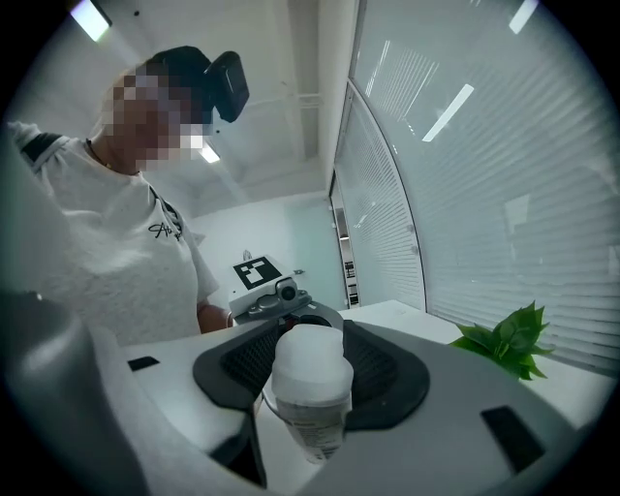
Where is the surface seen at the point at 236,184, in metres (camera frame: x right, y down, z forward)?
(-1.565, -1.345, 2.696)

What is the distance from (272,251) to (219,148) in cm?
207.8

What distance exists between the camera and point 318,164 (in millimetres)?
2678

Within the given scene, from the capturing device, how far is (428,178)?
1.357ft

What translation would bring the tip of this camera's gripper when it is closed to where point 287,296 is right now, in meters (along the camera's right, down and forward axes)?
(-0.024, 0.006, 0.069)

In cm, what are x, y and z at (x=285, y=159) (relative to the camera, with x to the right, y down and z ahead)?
(-55.7, -185.3, 271.1)

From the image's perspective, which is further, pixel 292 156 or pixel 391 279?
pixel 292 156

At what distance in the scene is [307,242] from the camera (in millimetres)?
2491

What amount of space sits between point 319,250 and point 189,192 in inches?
120.78

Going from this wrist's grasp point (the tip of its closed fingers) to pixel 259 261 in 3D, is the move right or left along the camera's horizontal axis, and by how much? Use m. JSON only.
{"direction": "left", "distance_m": 0.073}

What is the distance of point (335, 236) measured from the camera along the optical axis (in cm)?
247.4

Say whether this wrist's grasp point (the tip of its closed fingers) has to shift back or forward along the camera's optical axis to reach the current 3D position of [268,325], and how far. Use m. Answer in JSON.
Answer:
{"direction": "back", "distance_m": 0.019}

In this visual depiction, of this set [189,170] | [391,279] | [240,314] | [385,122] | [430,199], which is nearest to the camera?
[240,314]

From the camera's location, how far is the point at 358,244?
1342 millimetres

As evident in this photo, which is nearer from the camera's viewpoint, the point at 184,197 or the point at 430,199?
the point at 430,199

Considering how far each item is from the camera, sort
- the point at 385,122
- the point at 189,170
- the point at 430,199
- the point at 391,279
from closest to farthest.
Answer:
1. the point at 430,199
2. the point at 385,122
3. the point at 391,279
4. the point at 189,170

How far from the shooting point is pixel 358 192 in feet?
3.668

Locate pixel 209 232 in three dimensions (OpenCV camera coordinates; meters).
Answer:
(-2.074, -0.351, 2.599)

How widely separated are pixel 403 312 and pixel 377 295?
46.8 centimetres

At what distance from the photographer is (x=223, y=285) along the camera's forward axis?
2478 millimetres

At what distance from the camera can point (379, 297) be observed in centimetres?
100.5

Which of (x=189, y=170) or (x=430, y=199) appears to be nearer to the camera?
(x=430, y=199)

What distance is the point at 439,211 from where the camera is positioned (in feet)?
1.321

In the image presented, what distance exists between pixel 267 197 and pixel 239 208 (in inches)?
23.75

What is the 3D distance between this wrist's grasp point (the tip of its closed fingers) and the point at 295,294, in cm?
7.3

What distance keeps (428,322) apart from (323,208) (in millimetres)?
2342

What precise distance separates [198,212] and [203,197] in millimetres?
367
